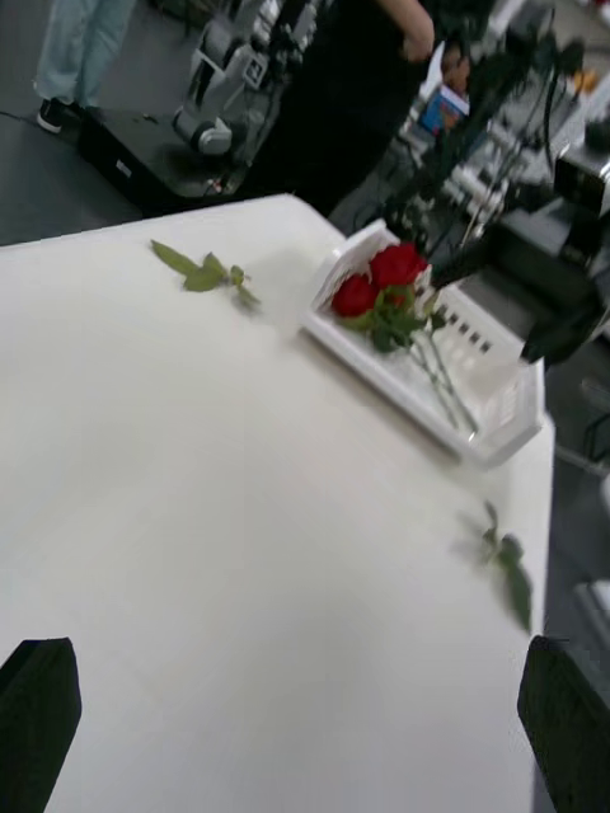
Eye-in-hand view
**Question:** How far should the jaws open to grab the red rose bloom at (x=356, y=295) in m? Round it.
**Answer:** 0.07

